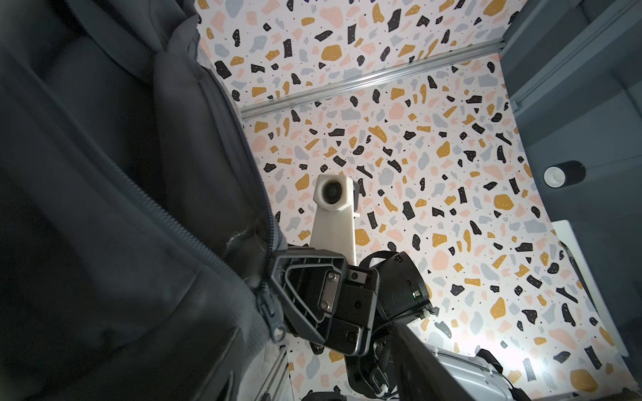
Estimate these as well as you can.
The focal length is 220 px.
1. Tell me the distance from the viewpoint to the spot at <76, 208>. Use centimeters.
~7.6 cm.
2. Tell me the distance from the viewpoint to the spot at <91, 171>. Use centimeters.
~7.7 cm.
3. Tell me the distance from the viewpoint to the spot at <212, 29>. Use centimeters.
~53.0 cm.
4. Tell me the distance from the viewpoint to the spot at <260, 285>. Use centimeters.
~12.9 cm.
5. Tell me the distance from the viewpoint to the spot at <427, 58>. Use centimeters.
~80.1 cm.
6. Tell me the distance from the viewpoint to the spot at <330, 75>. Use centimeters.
~75.8 cm.
